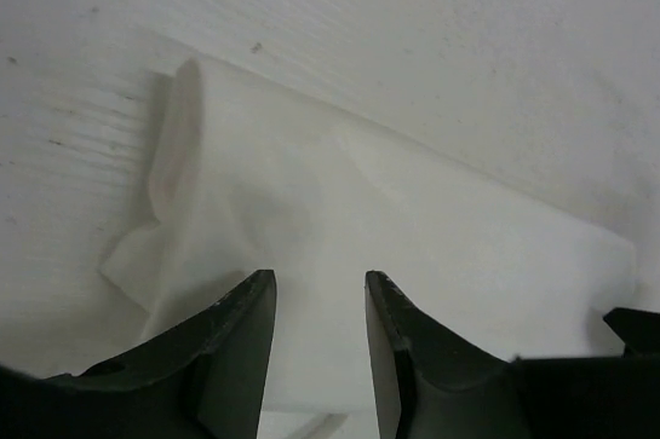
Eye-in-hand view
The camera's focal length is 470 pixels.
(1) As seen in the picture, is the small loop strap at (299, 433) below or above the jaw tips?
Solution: Below.
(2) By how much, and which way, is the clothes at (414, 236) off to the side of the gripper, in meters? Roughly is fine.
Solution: 0.04 meters to the right.
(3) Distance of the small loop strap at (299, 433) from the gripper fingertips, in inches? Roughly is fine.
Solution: 3 inches.
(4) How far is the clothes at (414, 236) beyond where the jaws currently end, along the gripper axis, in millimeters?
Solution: 52 millimeters.
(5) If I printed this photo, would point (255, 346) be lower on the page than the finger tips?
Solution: Yes.
